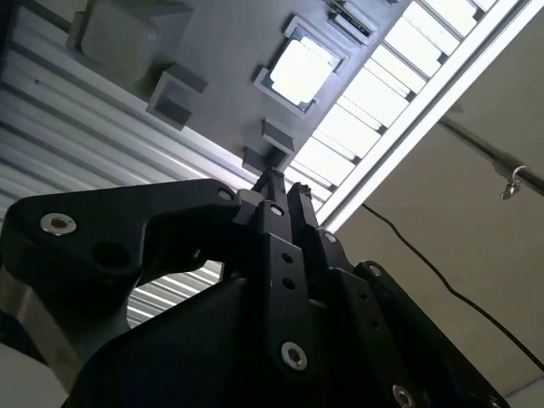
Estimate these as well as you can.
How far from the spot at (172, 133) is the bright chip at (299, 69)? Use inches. 5.4 inches
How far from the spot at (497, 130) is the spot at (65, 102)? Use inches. 53.5 inches
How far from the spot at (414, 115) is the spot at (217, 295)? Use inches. 12.3 inches
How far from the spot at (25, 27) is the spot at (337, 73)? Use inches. 10.6 inches
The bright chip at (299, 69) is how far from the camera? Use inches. 11.1 inches
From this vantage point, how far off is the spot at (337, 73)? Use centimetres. 29.3 centimetres
